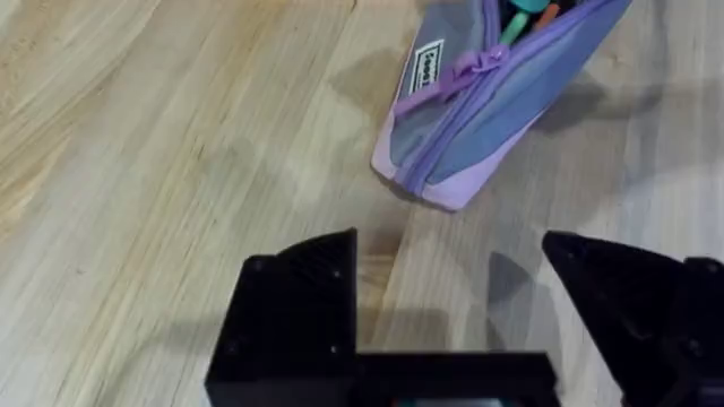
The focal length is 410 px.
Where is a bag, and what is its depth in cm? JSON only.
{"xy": [481, 85], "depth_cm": 21.3}
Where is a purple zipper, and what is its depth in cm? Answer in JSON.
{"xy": [539, 40], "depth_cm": 20.6}
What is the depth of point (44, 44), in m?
0.294
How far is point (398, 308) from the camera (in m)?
0.254
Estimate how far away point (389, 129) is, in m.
0.290
